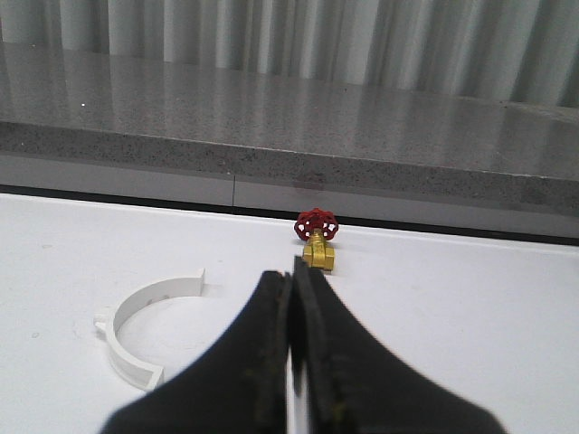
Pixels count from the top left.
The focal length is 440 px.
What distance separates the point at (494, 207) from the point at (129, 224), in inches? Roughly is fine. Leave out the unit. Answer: 18
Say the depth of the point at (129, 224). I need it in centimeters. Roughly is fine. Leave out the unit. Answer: 54
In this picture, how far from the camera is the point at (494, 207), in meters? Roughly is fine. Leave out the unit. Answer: 0.59
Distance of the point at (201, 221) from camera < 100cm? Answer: yep
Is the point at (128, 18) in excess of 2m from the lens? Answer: nope
